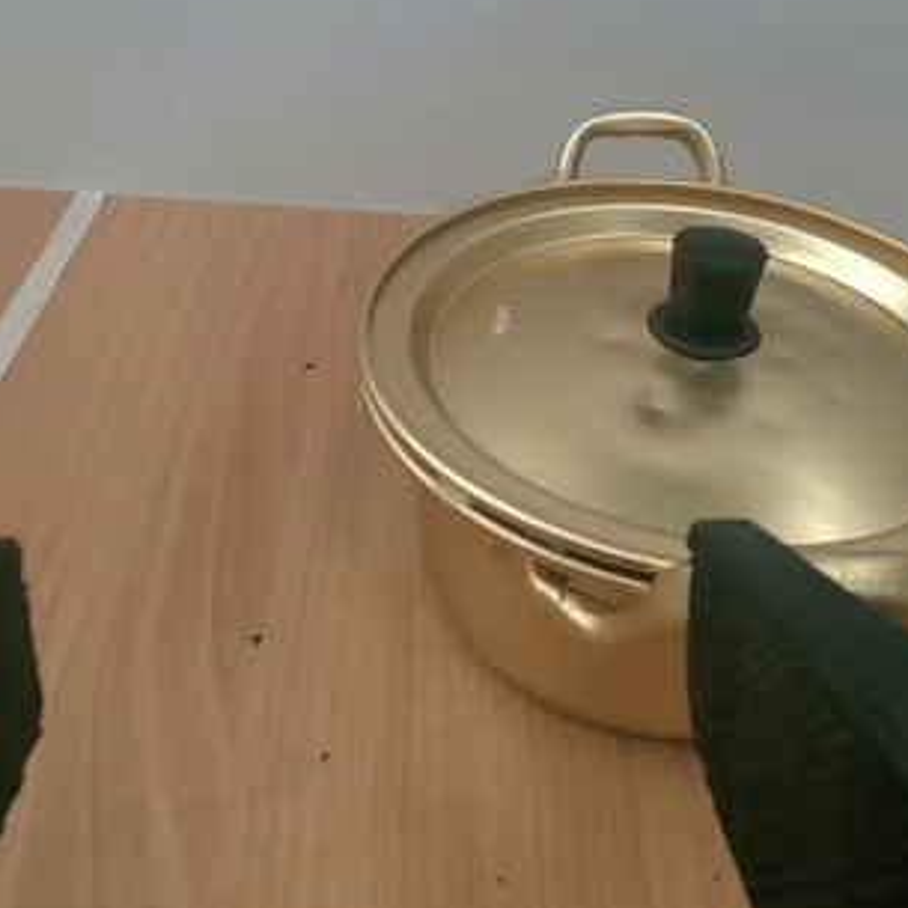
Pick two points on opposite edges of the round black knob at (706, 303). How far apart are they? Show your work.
True span ≈ 3.2 cm
Opposite edges: (700, 359), (715, 226)
Apparent span = √((715 − 700)² + (359 − 226)²) = 134 px
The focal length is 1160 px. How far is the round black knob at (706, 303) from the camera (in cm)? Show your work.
Depth = focal length × true span / apparent span = 1160 × 3.2 / 134 = 27.7 cm
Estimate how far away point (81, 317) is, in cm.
41.4
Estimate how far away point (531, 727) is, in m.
0.28
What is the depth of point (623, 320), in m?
0.29
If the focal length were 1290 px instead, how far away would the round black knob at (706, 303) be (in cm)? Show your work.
Depth = focal length × true span / apparent span = 1290 × 3.2 / 134 = 30.8 cm
